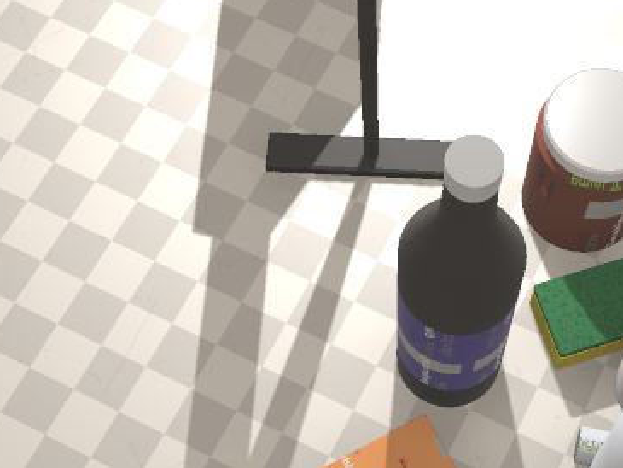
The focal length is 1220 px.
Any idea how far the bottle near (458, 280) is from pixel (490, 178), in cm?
9.4 cm.
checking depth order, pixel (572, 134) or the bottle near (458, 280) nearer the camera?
The bottle near (458, 280).
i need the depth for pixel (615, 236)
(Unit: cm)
88.8 cm.
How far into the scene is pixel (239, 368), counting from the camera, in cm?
88.8 cm.
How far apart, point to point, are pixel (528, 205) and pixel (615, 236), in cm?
6.8 cm.
